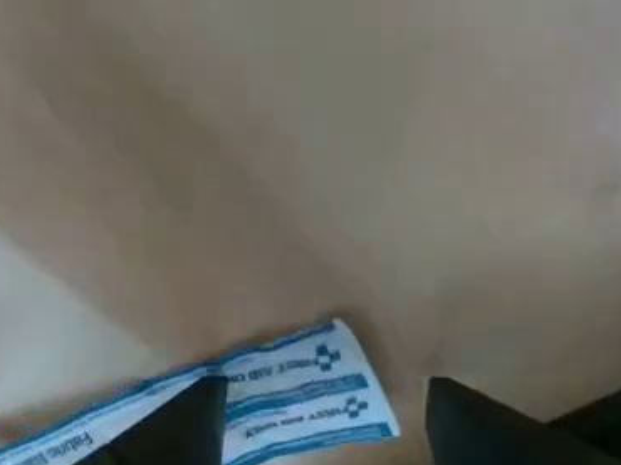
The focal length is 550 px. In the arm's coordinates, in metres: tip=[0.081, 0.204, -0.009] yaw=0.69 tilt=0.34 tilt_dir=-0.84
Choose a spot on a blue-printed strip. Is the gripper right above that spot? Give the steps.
Blue-printed strip: pixel (274, 395)
Going straight down, the gripper lands at: (327, 397)
Error right in the picture ≈ -0.011 m
Error up in the picture ≈ 0.008 m
Picture right, in the arm's axes = (cos(yaw), sin(yaw)) = (cos(0.69), sin(0.69)) = (0.771, 0.637)
Picture up, in the arm's axes = (-sin(yaw), cos(yaw)) = (-0.637, 0.771)
Move = error right × picture right + error up × picture up = -0.011 × (0.771, 0.637) + 0.008 × (-0.637, 0.771) = (-0.014, -0.001) m
Target = tip + move = (0.081, 0.204) + (-0.014, -0.001) = (0.067, 0.203) m
Length of the move = √((-0.014)² + (-0.001)²) = 0.014 m
Lined up (within 0.02 m)? 0.014 < 0.02, so yes
